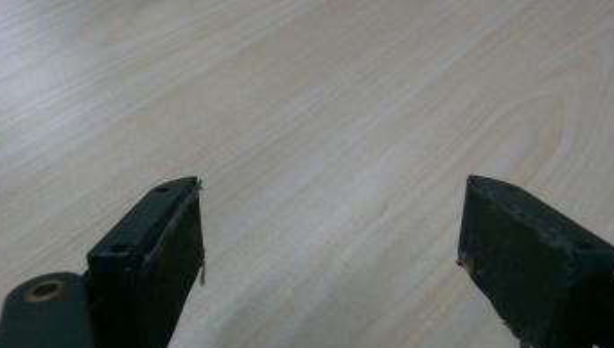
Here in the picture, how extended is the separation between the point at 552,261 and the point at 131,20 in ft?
0.728

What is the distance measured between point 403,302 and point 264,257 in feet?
0.161

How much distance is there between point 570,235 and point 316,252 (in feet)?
0.276

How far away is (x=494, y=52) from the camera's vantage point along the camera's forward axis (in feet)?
0.662

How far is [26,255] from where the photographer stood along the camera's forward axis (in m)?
0.135

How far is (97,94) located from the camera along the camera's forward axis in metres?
0.179

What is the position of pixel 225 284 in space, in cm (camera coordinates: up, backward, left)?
(-3.7, -13.1, 2.8)

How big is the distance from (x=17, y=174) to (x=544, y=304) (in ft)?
0.593

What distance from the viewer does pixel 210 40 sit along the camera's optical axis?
0.203 m

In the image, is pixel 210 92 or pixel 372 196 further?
pixel 210 92

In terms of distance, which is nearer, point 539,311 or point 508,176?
point 539,311

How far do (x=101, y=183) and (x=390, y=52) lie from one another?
14.8cm

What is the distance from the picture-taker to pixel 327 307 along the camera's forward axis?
0.128 metres

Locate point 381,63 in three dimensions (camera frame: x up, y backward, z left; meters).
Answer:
(0.055, -0.195, -0.037)

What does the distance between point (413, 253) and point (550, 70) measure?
12.9 centimetres

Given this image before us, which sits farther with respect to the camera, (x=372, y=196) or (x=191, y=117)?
(x=191, y=117)

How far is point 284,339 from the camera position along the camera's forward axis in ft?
0.400

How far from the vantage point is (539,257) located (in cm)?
7.1

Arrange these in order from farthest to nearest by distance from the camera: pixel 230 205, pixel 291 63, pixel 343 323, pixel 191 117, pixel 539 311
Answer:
pixel 291 63 > pixel 191 117 > pixel 230 205 > pixel 343 323 > pixel 539 311

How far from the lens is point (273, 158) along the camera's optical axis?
16.1 cm

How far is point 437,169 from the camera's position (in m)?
0.160

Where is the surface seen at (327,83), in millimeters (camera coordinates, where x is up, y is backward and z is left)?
(43, -186, -10)

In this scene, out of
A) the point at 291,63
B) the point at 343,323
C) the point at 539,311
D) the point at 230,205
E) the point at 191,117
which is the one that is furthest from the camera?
the point at 291,63
